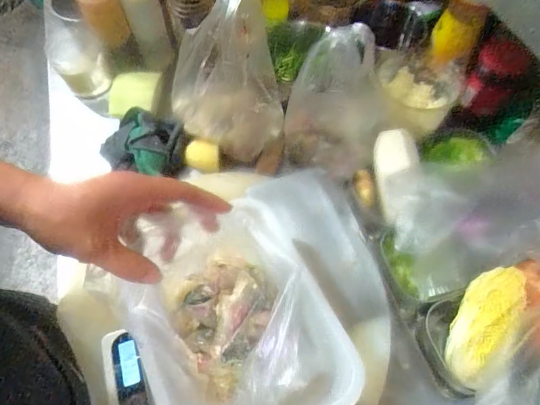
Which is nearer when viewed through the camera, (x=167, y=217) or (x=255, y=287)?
(x=167, y=217)

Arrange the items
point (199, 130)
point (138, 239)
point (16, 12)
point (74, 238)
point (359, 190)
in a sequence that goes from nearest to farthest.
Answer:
point (74, 238), point (138, 239), point (359, 190), point (199, 130), point (16, 12)

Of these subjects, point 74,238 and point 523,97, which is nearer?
point 74,238

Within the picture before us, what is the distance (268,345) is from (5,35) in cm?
259.6

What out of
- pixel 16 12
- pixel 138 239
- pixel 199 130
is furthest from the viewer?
pixel 16 12

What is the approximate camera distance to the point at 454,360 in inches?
17.11

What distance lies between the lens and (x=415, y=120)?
57.0 cm

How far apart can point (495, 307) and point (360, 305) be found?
0.149m

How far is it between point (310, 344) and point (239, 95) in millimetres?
398

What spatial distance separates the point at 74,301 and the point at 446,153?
1.782 feet

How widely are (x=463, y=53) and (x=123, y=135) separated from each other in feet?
1.789

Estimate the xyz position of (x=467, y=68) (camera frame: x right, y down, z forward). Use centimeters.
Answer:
(30.7, -20.9, 60.5)

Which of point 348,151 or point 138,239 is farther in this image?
point 348,151

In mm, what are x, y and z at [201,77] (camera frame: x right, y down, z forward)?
(-103, -188, 584)

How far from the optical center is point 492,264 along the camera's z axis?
0.446m

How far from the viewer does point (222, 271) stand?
1.428 feet

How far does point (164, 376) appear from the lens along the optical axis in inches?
14.23

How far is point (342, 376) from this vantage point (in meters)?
0.366

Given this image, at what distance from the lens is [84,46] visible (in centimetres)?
70.9

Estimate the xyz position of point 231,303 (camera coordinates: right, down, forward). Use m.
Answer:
(-0.038, 0.099, 0.379)

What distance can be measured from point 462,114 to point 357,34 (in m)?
0.289

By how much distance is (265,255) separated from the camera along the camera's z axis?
1.300 ft

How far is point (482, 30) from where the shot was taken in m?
0.577
